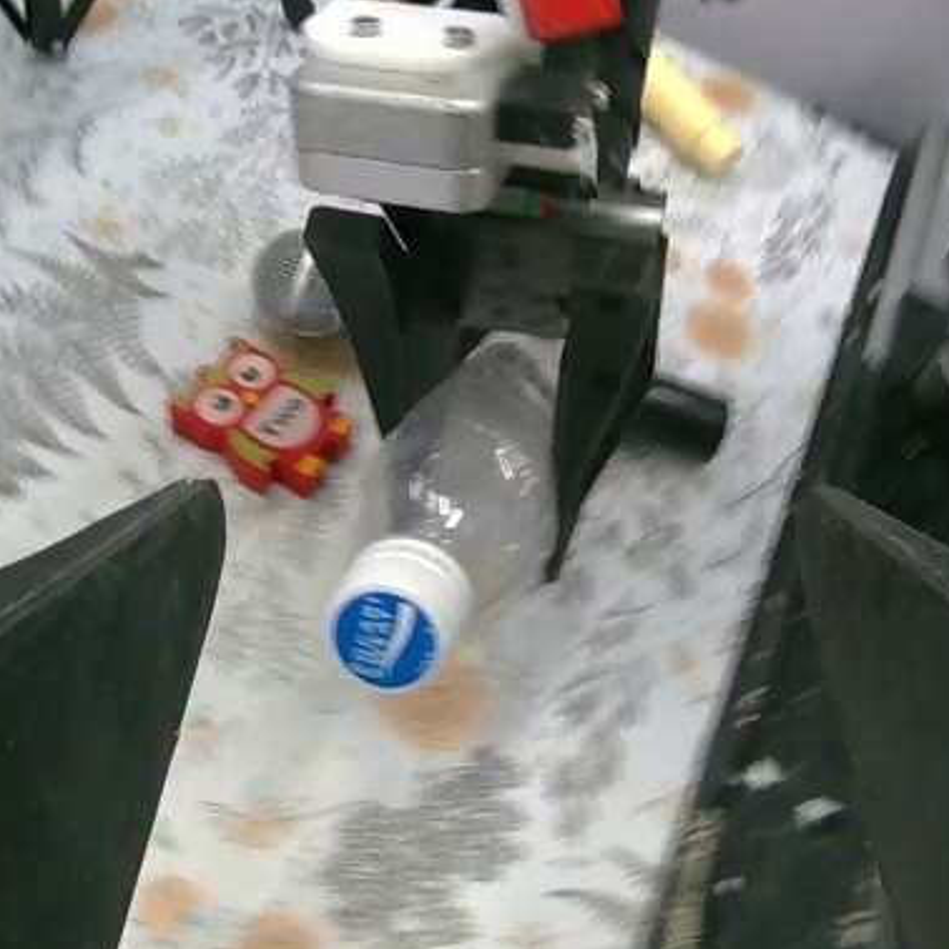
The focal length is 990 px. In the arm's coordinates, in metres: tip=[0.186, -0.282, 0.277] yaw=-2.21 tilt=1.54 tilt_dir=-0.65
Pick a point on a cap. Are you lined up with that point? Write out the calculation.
Cap: pixel (402, 603)
Where the gripper would land if lowered vertically: (308, 868)
Offset right in the picture: about -0.002 m
Offset up in the picture: about 0.018 m
Picture right, in the arm's axes = (cos(yaw), sin(yaw)) = (cos(-2.21), sin(-2.21)) = (-0.597, -0.803)
Picture up, in the arm's axes = (-sin(yaw), cos(yaw)) = (0.803, -0.597)
Move = offset right * picture right + offset up * picture up = -0.002 * (-0.597, -0.803) + 0.018 * (0.803, -0.597) = (0.016, -0.009) m
Target = tip + move = (0.186, -0.282) + (0.016, -0.009) = (0.202, -0.291) m
Distance to move = sqrt(0.016^2 + (-0.009)^2) = 0.018 m
Lined up (within 0.02 m)? 0.018 < 0.02, so yes
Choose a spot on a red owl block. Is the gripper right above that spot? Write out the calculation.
Red owl block: pixel (274, 423)
Where the gripper would land if lowered vertically: (308, 868)
Offset right in the picture: about -0.039 m
Offset up in the picture: about 0.168 m
Picture right, in the arm's axes = (cos(yaw), sin(yaw)) = (cos(-2.21), sin(-2.21)) = (-0.597, -0.803)
Picture up, in the arm's axes = (-sin(yaw), cos(yaw)) = (0.803, -0.597)
Move = offset right * picture right + offset up * picture up = -0.039 * (-0.597, -0.803) + 0.168 * (0.803, -0.597) = (0.158, -0.069) m
Target = tip + move = (0.186, -0.282) + (0.158, -0.069) = (0.344, -0.351) m
Distance to move = sqrt(0.158^2 + (-0.069)^2) = 0.172 m
Lined up (within 0.02 m)? 0.172 >= 0.02, so no
